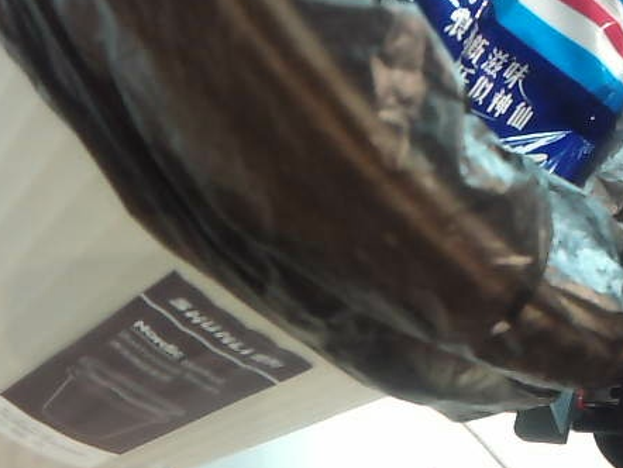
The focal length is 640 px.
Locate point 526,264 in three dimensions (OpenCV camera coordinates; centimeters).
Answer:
(3.7, 0.5, 10.9)

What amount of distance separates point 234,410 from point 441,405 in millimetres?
65

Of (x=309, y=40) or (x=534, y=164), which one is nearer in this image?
(x=309, y=40)

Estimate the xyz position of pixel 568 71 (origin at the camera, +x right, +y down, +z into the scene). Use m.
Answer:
(0.090, -0.057, 0.221)

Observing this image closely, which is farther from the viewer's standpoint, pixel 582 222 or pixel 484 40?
pixel 484 40

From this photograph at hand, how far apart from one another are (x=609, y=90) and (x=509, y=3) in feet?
0.156

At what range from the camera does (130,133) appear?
113mm

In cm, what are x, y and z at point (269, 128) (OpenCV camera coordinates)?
(-0.6, -1.6, 9.5)

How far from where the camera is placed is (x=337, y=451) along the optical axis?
16.96 inches

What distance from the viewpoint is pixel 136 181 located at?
11.7cm

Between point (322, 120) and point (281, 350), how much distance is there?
76mm

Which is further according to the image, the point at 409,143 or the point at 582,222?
the point at 582,222

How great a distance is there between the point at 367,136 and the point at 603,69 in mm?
165

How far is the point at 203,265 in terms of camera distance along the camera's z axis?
0.402ft

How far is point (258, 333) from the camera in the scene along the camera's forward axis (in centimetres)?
15.1

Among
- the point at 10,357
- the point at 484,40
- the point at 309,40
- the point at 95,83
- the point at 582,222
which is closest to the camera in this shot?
the point at 309,40

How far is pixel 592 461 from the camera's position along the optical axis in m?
0.673

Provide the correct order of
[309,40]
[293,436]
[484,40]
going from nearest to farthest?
[309,40] → [484,40] → [293,436]

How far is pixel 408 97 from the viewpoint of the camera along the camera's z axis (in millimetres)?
95

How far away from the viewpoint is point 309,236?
0.336 ft

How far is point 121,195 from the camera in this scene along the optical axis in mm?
120

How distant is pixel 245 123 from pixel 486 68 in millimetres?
146

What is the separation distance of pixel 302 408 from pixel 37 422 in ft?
0.286
